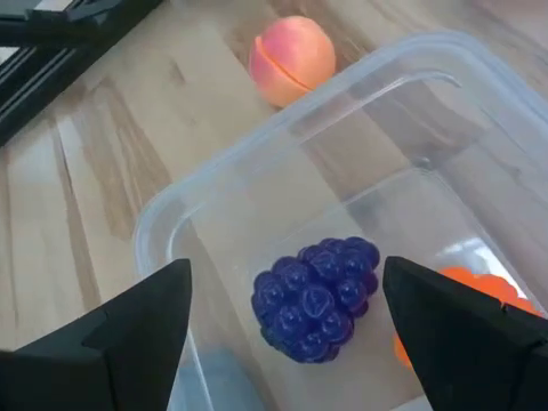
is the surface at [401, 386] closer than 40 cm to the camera yes
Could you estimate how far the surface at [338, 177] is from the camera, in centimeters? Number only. 21.9
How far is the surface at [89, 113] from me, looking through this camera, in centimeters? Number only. 33.5
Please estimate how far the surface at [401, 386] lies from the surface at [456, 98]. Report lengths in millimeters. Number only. 153
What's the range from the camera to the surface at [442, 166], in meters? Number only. 0.199
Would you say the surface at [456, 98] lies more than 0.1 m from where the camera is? yes
